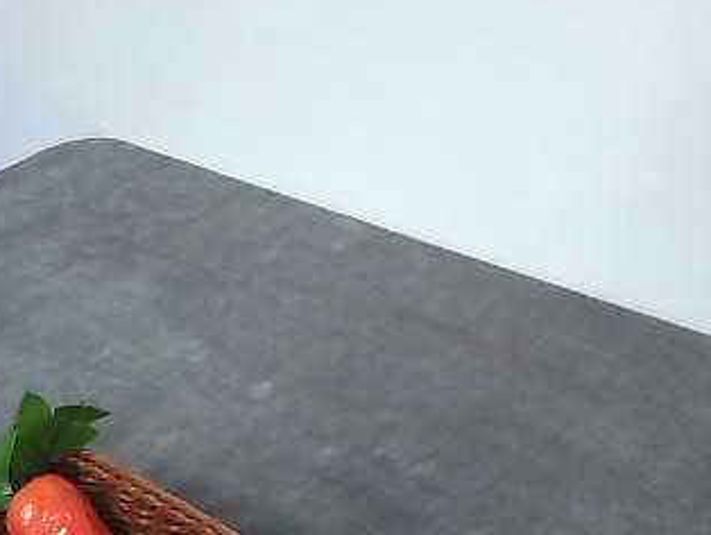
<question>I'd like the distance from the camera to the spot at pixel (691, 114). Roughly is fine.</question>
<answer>61 cm</answer>
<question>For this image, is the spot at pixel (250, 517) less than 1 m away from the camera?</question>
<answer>yes</answer>
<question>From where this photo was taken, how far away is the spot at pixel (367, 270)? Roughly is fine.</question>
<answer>79 cm</answer>
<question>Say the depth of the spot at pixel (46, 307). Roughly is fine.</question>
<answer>79 cm</answer>
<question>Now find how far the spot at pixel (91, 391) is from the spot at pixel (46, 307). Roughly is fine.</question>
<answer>12 cm</answer>
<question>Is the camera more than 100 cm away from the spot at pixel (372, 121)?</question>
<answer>no</answer>
